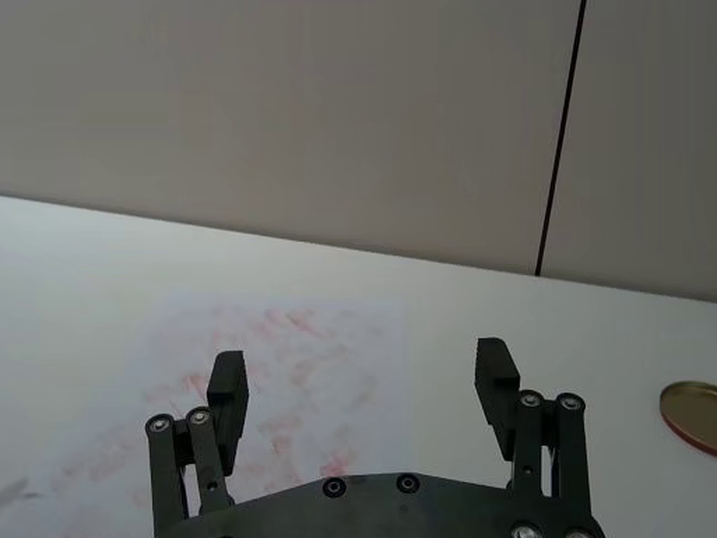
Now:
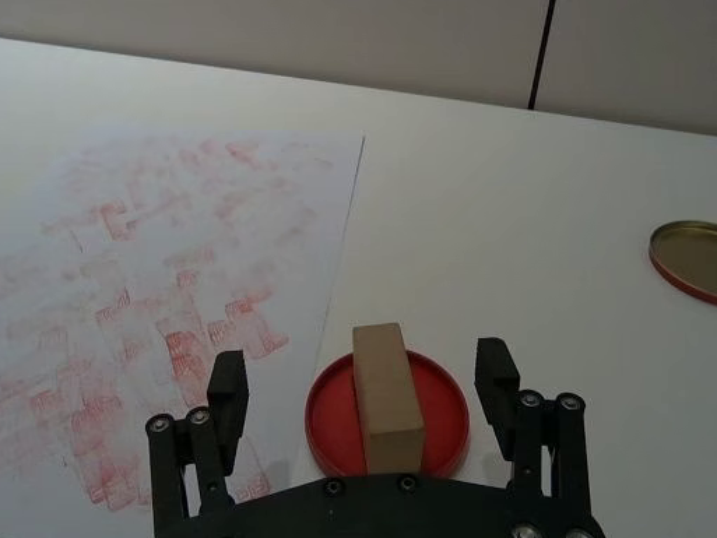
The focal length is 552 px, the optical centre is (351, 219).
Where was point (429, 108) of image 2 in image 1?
[453, 275]
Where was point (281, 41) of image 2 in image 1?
[321, 215]
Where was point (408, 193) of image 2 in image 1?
[452, 358]
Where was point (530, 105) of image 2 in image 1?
[537, 272]
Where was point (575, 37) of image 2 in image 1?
[571, 217]
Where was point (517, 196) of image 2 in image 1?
[543, 359]
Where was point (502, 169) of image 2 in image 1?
[525, 334]
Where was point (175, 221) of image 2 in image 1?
[258, 389]
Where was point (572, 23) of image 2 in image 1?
[568, 206]
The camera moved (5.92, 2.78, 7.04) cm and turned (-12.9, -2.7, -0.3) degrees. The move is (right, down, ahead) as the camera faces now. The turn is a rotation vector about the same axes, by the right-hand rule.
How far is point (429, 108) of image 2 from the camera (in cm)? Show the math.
Match in image 1: (453, 275)
Lens distortion: small
Corrected for the turn = (453, 275) rotated by (12.9, 2.7, 0.3) degrees = (481, 151)
Disparity in x = 481 - 429 = 52 px
Pixels from centre = 481 - 351 = 130 px
Depth = (focal length · move right - pixels from centre · move ahead) / disparity = (552 · 5.92 - 130 · 7.04) / 52 = (3267.84 - 915.2) / 52 = 2352.64 / 52 = 45.2 cm
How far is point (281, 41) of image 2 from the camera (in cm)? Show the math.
Match in image 1: (321, 215)
Lens distortion: small
Corrected for the turn = (321, 215) rotated by (12.9, 2.7, 0.3) degrees = (347, 88)
Disparity in x = 347 - 281 = 66 px
Pixels from centre = 347 - 351 = -4 px
Depth = (focal length · move right - pixels from centre · move ahead) / disparity = (552 · 5.92 - (-4) · 7.04) / 66 = (3267.84 - (-28.16)) / 66 = 3296 / 66 = 49.9 cm
